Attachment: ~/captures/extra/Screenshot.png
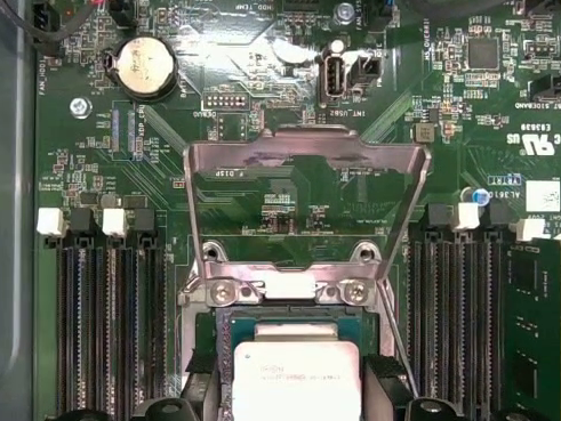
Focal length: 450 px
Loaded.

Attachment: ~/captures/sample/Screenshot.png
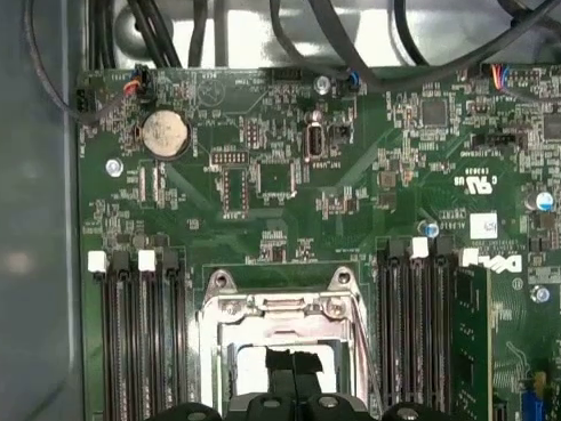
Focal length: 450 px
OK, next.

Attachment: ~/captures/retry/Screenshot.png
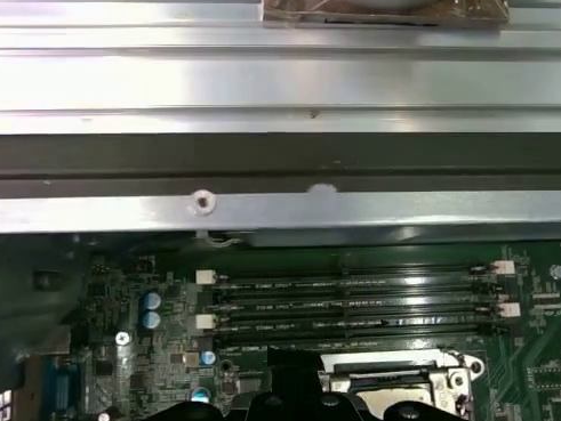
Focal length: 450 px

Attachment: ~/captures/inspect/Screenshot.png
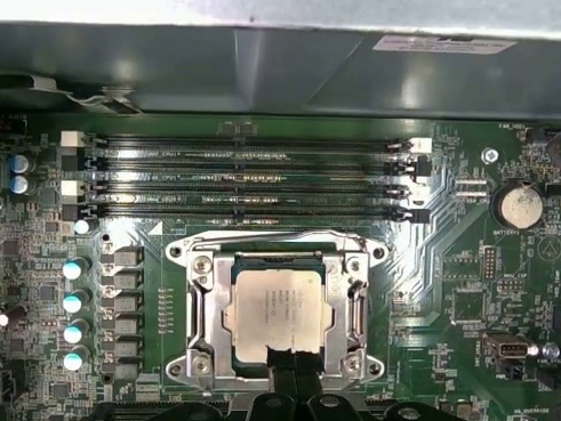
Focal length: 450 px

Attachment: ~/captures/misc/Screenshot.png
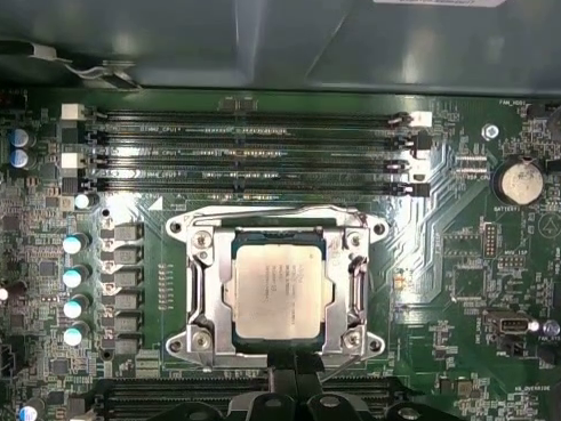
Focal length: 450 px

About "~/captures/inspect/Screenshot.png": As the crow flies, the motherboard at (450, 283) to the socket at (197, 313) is 12.2cm.
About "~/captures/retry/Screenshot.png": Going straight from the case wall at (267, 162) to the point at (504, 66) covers 26.6cm.
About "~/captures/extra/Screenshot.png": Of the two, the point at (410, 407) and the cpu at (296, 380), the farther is the cpu at (296, 380).
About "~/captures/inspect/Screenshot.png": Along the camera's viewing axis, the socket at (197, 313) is 20.9cm out.
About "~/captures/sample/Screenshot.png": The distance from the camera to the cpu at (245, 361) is 20.1cm.
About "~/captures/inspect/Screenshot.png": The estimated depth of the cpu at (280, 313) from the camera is 20.9cm.
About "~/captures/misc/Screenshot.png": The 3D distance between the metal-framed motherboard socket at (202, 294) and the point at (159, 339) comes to 3.1cm.
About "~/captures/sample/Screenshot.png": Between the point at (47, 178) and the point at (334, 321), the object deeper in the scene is the point at (334, 321).
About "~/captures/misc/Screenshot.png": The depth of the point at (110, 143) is 20.1cm.
